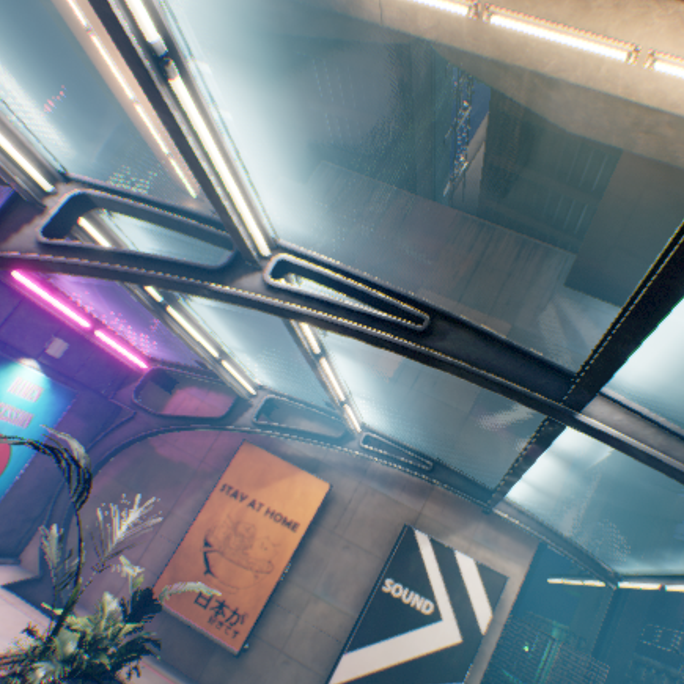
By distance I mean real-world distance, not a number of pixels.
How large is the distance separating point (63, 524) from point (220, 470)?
12.3ft

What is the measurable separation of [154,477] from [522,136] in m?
13.5

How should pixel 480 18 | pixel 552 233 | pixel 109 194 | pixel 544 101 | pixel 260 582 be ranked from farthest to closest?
pixel 552 233, pixel 260 582, pixel 544 101, pixel 480 18, pixel 109 194

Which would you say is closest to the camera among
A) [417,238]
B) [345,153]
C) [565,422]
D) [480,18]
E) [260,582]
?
[565,422]

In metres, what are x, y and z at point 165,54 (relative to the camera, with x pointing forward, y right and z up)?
(3.76, -1.13, 1.88)

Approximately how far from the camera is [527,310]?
1450cm

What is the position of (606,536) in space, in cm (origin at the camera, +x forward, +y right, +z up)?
(3982, 2302, -1696)

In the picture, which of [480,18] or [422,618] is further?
[422,618]

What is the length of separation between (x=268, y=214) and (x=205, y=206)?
6619mm

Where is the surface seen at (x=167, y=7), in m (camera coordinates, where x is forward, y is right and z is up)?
(16.33, -4.83, 9.43)

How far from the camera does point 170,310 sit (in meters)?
9.16

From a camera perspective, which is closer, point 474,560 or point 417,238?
point 474,560

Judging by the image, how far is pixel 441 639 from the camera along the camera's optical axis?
34.3ft

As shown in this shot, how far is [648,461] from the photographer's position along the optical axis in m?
4.24

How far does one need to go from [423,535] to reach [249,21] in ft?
39.5

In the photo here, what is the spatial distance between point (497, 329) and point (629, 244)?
13.3 ft

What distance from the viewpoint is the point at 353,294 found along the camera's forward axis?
5555mm

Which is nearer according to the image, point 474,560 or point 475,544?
point 474,560

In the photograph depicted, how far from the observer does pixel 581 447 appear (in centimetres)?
2846

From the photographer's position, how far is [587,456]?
28146mm

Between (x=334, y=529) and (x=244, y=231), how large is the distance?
9548 mm

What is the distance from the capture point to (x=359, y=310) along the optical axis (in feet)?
17.3

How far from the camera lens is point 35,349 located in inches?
478
